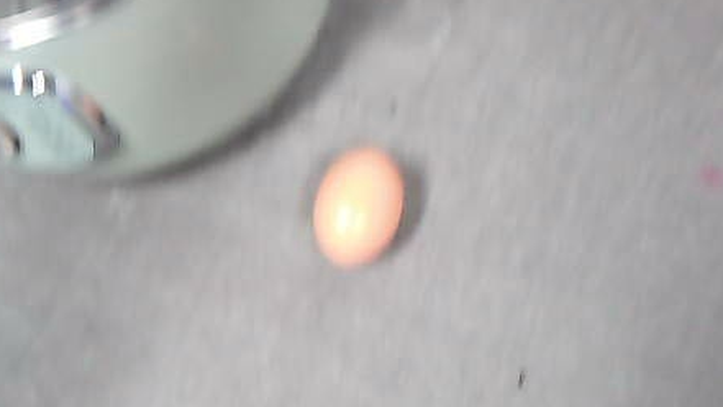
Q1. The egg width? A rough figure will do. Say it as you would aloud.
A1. four centimetres

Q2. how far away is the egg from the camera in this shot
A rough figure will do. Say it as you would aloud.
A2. thirty-five centimetres

